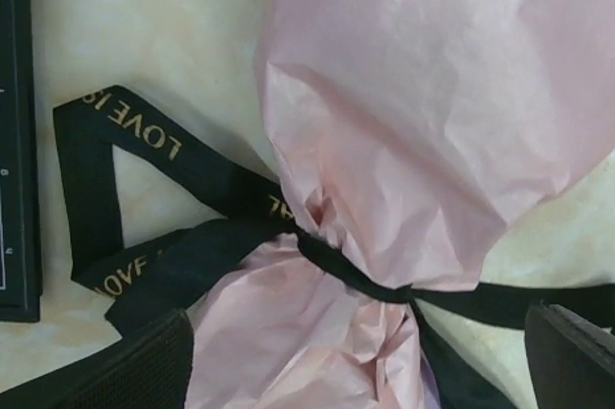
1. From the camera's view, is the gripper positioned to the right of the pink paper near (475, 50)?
No.
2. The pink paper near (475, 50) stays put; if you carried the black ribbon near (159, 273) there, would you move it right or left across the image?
Right.
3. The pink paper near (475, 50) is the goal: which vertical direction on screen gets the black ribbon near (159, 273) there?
Up.
